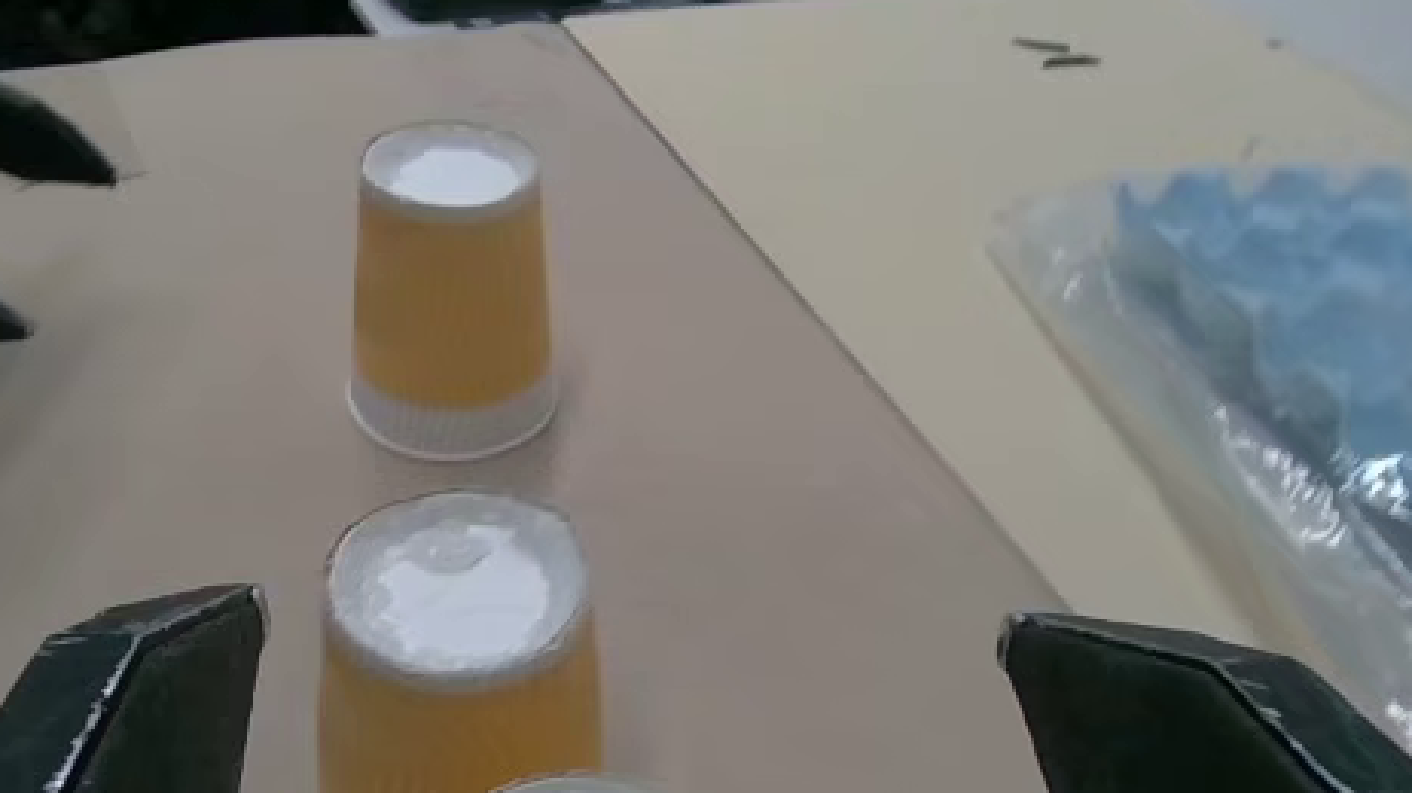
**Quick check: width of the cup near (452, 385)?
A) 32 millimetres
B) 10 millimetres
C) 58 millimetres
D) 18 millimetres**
C

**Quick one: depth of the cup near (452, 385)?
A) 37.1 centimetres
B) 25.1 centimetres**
A

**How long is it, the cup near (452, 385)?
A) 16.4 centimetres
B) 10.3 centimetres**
B

